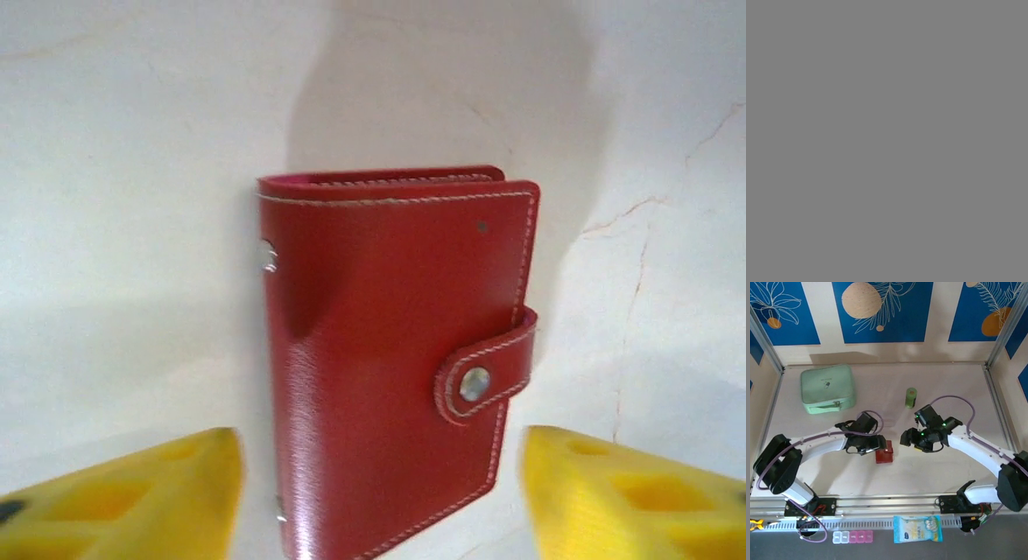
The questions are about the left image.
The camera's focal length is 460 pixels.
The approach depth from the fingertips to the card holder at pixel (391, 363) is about 0.02 m.
